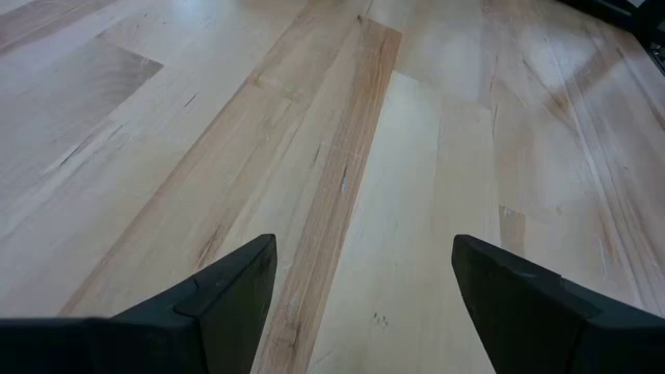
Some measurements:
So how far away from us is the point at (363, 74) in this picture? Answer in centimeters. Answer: 26.5
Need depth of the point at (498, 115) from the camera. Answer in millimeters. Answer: 287
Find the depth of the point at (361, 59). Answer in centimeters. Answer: 27.7
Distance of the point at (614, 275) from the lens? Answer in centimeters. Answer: 21.6
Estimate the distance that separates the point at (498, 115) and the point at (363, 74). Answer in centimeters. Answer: 12.3
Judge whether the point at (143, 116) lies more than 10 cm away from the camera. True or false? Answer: true
